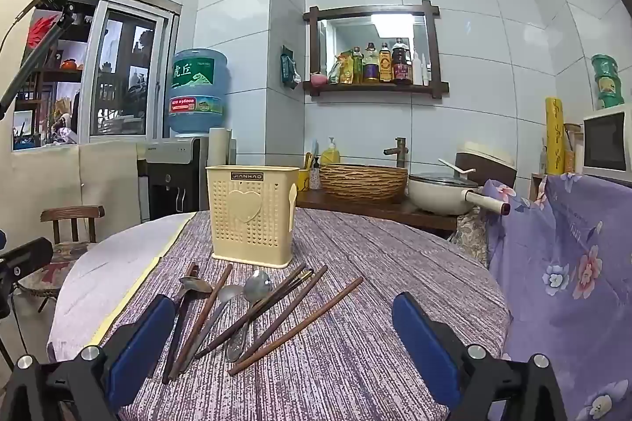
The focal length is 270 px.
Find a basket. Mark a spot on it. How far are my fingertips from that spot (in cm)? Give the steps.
Where the fingertips would meet: pixel (283, 292), depth: about 12.9 cm
Basket: pixel (253, 200), depth: about 40.8 cm
Ahead = object depth - fingertip depth = 40.8 - 12.9 = 27.9 cm
Right of the fingertips: about -4.3 cm
Down from the fingertips: about -6.3 cm
Total distance = sqrt(ahead^2 + right^2 + down^2) = sqrt(27.9^2 + (-4.3)^2 + (-6.3)^2) = 28.9 cm
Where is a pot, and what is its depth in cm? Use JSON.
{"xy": [440, 194], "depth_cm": 79.2}
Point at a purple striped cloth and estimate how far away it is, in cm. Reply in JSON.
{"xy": [333, 416], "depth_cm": 15.4}
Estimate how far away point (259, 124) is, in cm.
114.4
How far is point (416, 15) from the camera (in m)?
1.01
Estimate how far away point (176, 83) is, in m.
1.01
